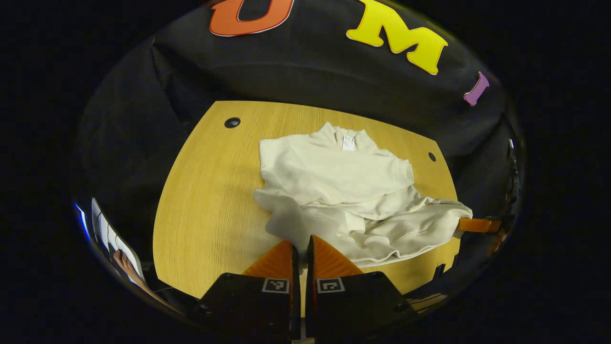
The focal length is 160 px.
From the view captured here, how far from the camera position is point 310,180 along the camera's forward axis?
26.8cm

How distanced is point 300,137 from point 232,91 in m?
0.42

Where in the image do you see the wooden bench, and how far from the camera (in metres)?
(205, 209), 0.248 metres

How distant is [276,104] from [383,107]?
0.40m

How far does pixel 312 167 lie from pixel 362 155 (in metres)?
0.13

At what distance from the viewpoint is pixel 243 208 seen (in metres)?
0.26

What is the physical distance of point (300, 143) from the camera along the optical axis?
322 mm

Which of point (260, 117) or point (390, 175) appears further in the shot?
point (260, 117)

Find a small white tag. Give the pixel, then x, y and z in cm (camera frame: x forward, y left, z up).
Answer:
[348,142], at (35.3, -10.7, 9.0)

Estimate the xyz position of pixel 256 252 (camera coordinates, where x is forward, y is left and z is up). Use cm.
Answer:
(22.1, 8.3, -15.1)

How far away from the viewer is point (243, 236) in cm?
23.5

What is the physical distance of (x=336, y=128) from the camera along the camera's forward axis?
0.36m

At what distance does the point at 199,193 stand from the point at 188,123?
2.112ft

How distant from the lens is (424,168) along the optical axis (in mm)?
376

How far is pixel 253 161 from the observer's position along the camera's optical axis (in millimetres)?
317

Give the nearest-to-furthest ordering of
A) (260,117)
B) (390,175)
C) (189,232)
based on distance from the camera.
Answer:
1. (189,232)
2. (390,175)
3. (260,117)

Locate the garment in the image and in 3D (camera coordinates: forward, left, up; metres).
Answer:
(334, 191), at (0.270, -0.053, -0.033)

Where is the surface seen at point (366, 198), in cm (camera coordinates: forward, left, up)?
(27.5, -11.9, -5.2)

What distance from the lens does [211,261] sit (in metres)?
0.20

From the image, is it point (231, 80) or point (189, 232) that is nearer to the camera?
point (189, 232)
